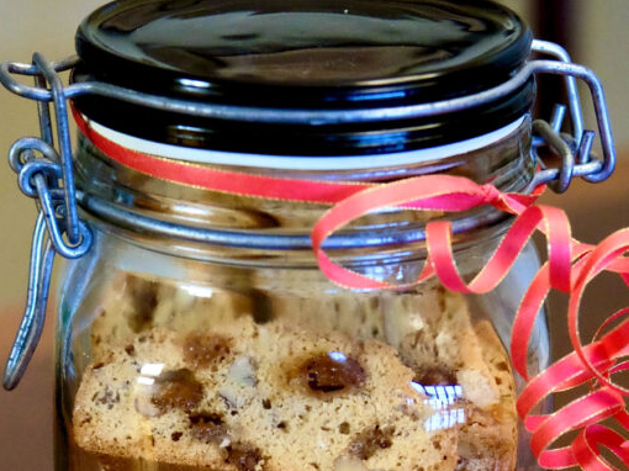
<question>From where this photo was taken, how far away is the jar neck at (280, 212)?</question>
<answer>496 mm</answer>
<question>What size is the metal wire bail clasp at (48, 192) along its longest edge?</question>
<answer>70 mm</answer>
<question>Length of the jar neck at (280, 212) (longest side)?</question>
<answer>92 mm</answer>
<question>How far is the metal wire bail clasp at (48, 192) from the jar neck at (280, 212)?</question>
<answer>53 mm</answer>
